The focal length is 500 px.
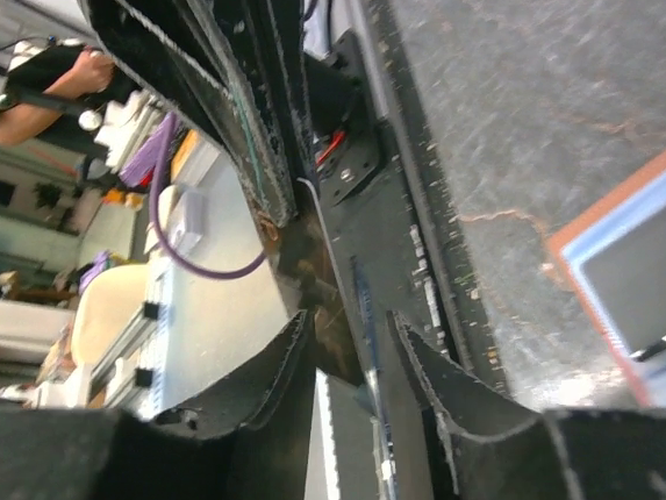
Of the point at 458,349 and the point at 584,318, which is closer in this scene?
the point at 584,318

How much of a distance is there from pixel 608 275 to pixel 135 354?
2.436 ft

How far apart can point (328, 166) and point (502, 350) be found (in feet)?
0.844

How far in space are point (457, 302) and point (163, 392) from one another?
1.611 ft

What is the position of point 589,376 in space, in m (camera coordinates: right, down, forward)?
(0.121, 0.059, 0.228)

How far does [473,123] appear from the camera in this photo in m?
0.341

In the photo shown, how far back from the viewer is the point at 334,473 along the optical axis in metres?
0.347

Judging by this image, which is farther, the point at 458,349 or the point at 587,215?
the point at 458,349

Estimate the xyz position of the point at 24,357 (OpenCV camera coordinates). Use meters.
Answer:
(-1.994, 0.699, 3.304)

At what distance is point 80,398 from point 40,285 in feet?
14.938

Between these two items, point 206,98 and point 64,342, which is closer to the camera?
point 206,98

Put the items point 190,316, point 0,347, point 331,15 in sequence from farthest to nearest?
point 0,347
point 190,316
point 331,15

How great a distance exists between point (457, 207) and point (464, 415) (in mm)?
273

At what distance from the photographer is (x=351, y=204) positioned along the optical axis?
0.429 m

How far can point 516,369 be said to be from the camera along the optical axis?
26.0 centimetres

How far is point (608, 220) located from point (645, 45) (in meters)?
0.099

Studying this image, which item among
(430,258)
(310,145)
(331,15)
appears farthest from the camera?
(331,15)

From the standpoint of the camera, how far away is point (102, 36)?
14.4cm

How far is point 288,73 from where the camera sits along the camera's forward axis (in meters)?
0.122

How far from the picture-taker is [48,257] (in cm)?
494.1

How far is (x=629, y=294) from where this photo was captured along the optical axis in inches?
8.42

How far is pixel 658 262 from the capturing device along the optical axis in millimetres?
208

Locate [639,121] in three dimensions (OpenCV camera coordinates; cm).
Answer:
(15.4, -6.4, 24.5)
